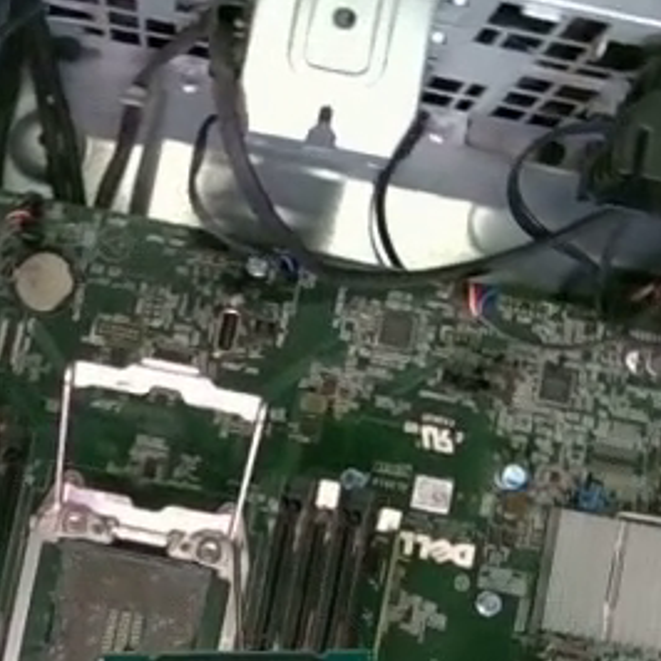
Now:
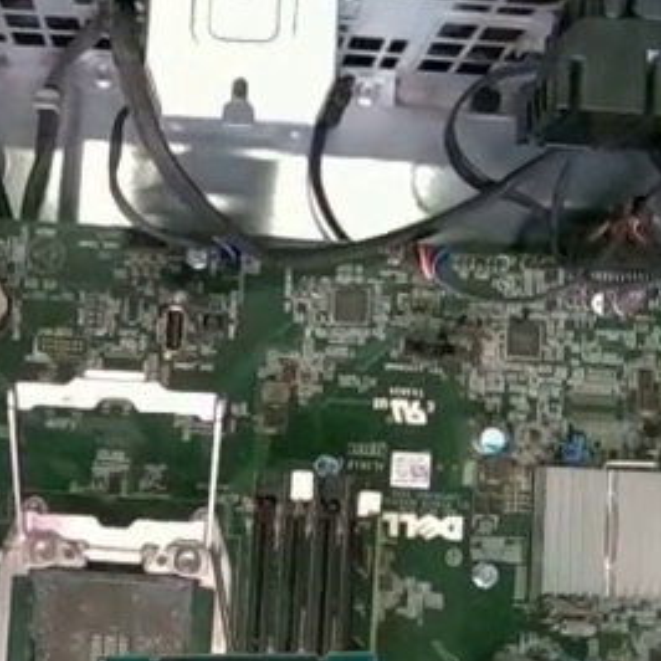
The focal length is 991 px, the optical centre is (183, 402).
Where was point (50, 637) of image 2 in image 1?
[70, 605]
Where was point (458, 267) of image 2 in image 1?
[503, 308]
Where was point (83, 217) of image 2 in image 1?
[153, 212]
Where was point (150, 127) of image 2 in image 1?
[234, 139]
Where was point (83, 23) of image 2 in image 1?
[180, 30]
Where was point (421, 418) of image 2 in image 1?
[448, 447]
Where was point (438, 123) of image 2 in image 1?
[503, 168]
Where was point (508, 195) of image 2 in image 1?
[560, 246]
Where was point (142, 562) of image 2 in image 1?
[167, 546]
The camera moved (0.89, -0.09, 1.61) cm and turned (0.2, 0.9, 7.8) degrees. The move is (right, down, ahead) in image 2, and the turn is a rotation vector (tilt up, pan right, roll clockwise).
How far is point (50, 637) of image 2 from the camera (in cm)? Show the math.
Match in image 1: (70, 605)
Lens distortion: small
Corrected for the turn = (70, 605) rotated by (-0.2, -0.9, -7.8) degrees = (83, 623)
Shift in x = 83 - 50 = 33 px
Pixels from centre = 83 - 183 = -100 px
Depth = (focal length * move right - pixels from centre * move ahead) / shift = (991 * 0.89 - (-100) * 1.61) / 33 = (881.99 - (-161)) / 33 = 1042.99 / 33 = 31.6 cm
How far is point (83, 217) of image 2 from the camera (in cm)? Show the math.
Match in image 1: (153, 212)
Lens distortion: small
Corrected for the turn = (153, 212) rotated by (-0.2, -0.9, -7.8) degrees = (112, 222)
Shift in x = 112 - 83 = 29 px
Pixels from centre = 112 - 183 = -71 px
Depth = (focal length * move right - pixels from centre * move ahead) / shift = (991 * 0.89 - (-71) * 1.61) / 29 = (881.99 - (-114.31)) / 29 = 996.3 / 29 = 34.4 cm
